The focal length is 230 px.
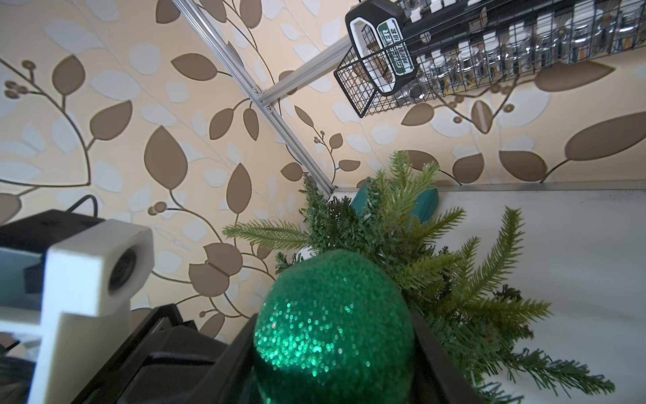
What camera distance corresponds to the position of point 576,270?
0.36m

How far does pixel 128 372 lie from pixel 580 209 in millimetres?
632

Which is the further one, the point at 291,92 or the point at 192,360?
the point at 291,92

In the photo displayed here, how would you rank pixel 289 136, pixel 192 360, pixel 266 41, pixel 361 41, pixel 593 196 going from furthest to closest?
pixel 289 136
pixel 266 41
pixel 593 196
pixel 361 41
pixel 192 360

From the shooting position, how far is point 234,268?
0.73 m

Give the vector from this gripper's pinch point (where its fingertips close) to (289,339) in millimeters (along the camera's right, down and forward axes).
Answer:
(-14, -6, -19)

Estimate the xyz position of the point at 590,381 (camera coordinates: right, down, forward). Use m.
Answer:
(0.230, 0.151, 0.198)

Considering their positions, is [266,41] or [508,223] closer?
[508,223]

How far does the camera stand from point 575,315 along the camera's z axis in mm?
329

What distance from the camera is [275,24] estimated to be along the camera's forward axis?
53.8 centimetres

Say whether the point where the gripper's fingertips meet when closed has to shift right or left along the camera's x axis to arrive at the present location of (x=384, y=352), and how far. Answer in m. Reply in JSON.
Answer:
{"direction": "right", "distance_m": 0.018}

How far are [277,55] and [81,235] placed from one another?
622 millimetres

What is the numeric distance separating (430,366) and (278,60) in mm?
694

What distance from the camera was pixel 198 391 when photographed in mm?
57

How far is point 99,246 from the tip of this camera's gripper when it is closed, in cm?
10.9

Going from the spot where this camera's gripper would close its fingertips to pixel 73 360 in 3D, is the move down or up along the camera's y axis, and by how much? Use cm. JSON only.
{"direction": "down", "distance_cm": 2.2}

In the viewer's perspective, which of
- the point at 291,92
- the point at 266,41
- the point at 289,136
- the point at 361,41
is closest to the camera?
the point at 361,41

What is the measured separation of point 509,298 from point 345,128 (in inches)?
21.98

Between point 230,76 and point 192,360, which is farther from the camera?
point 230,76

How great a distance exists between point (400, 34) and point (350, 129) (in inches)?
14.85

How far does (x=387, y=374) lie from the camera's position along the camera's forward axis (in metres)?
0.07

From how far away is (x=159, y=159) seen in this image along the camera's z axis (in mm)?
589

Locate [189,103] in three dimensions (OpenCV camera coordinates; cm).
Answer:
(-38.8, -24.5, 63.1)

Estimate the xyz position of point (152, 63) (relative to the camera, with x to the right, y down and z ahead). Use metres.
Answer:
(-0.449, -0.320, 0.574)

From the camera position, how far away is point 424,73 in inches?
12.16

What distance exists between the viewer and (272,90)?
2.231 feet

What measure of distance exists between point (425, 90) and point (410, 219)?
0.721 feet
